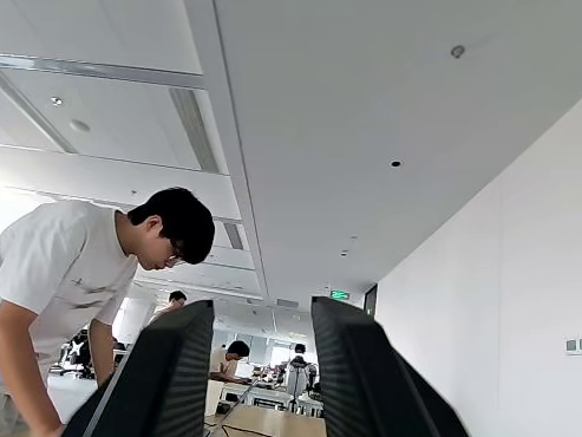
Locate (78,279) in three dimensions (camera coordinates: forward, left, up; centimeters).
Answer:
(87.5, 53.6, -15.3)

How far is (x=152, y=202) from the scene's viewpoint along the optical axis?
0.954 meters

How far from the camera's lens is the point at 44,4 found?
1530 millimetres

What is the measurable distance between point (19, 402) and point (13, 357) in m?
0.103

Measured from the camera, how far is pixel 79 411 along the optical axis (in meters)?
0.058

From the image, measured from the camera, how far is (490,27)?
1.275m

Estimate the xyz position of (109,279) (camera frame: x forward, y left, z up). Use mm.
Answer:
(924, 483, -161)

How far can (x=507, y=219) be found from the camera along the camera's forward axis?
174.3 centimetres

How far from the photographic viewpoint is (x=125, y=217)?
0.957m

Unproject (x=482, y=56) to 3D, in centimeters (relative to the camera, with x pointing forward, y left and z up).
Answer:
(137.0, -66.8, 56.1)

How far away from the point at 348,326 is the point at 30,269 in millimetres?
971

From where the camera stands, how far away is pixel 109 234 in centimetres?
92.9

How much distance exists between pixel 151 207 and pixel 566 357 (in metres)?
1.403

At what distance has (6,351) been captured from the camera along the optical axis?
757 mm

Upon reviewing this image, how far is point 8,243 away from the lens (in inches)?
32.84

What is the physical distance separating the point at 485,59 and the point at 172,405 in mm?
1606
